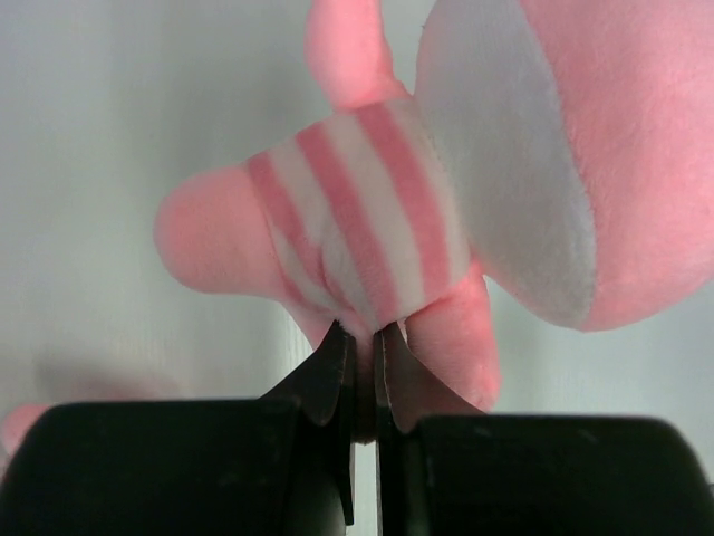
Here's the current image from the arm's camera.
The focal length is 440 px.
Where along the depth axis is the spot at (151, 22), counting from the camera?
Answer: 29.8 centimeters.
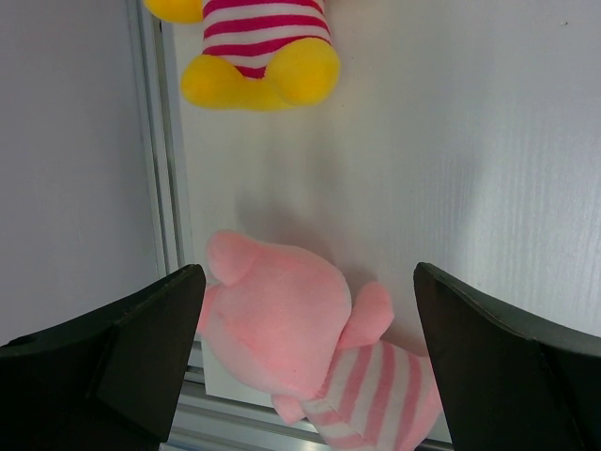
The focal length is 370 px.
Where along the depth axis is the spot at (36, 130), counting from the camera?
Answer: 26.5 centimeters.
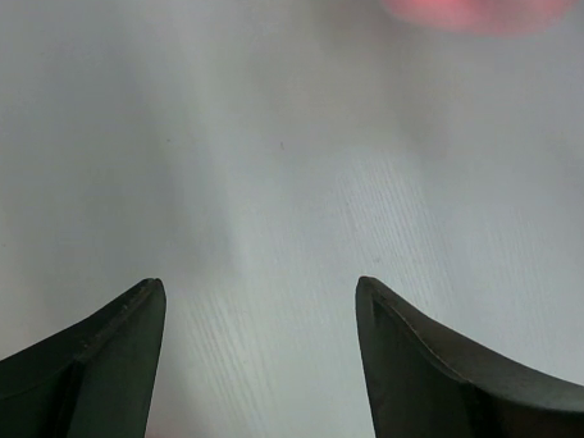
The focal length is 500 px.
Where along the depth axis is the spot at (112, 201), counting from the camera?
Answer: 35.3 centimeters.
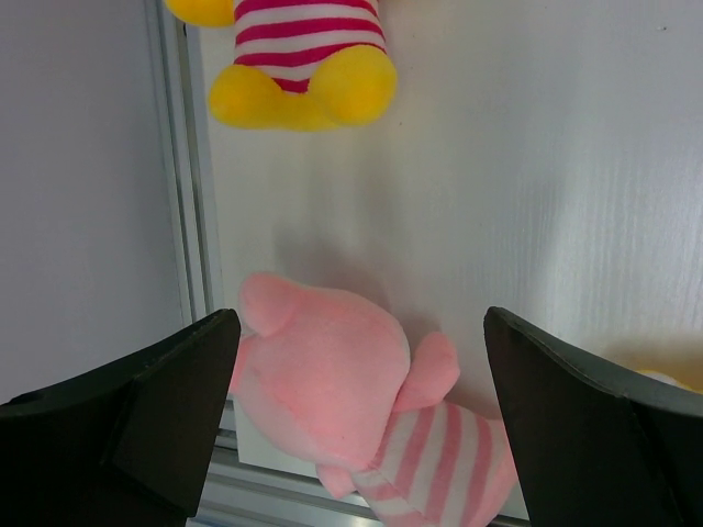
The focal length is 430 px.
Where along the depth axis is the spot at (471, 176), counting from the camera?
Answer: 25.1 centimeters.
